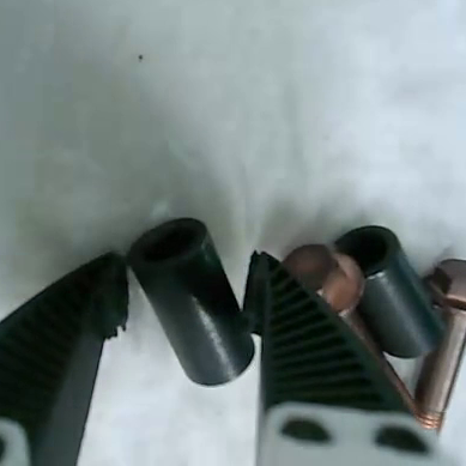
**Question:** how big is the black sleeve seen at (192, 297) lengthwise
Reply in plain English.
**Answer:** End to end, the black sleeve seen at (192, 297) spans about 4.0cm.

**Question:** How wide is the black sleeve seen at (192, 297) where the fingers would close on it? Reply in plain English.
**Answer:** The black sleeve seen at (192, 297) is approximately 1.9cm in width.

**Question:** Tell me the distance from the viewpoint to the black sleeve seen at (192, 297). Reply in plain English.
**Answer:** The black sleeve seen at (192, 297) sits 12.2cm from the camera.

**Question:** what's the real distance the black sleeve seen at (192, 297) to the counter seen at (7, 71)
Reply in plain English.
**Answer:** The black sleeve seen at (192, 297) and the counter seen at (7, 71) are 6.3cm apart.

